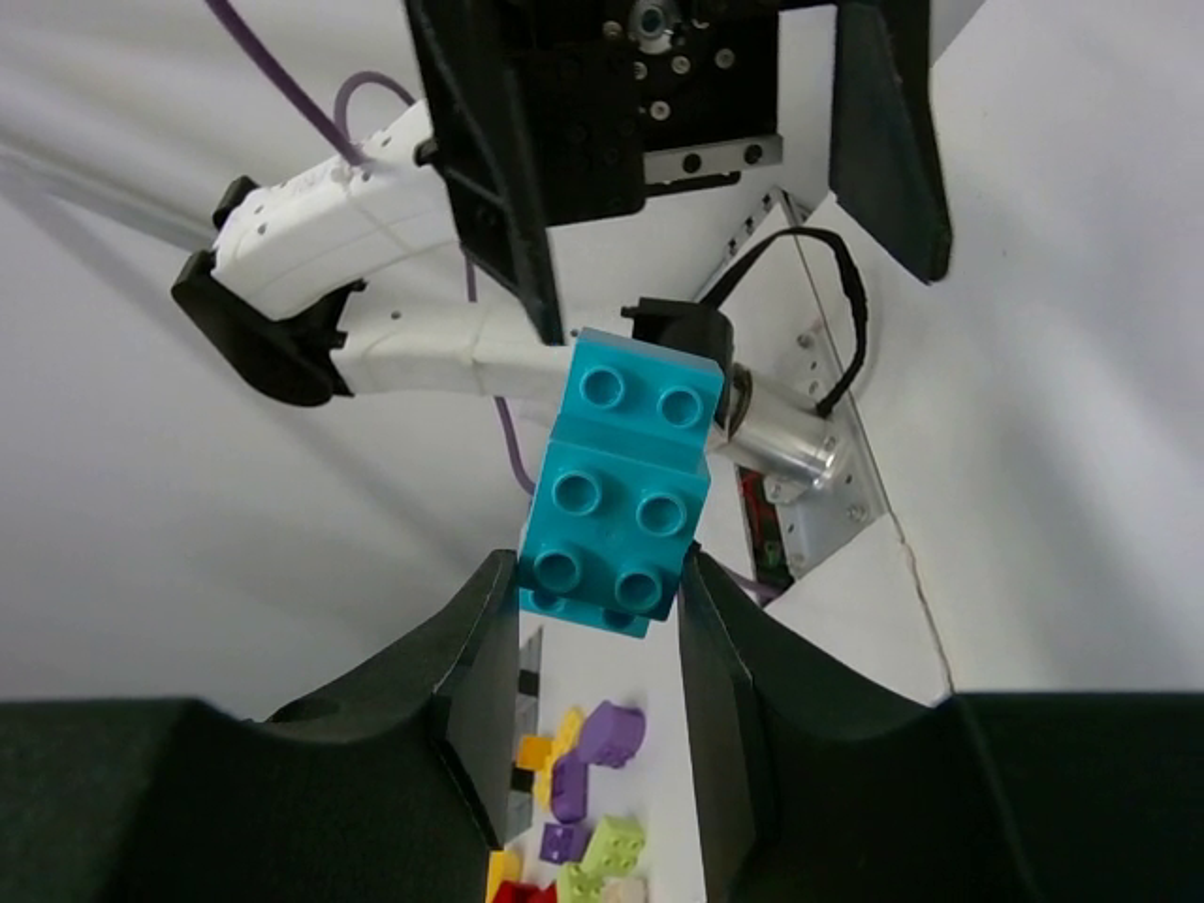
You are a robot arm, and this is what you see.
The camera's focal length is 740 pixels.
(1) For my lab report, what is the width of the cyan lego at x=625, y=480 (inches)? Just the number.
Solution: 1.2
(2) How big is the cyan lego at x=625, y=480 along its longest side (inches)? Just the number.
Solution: 2.3
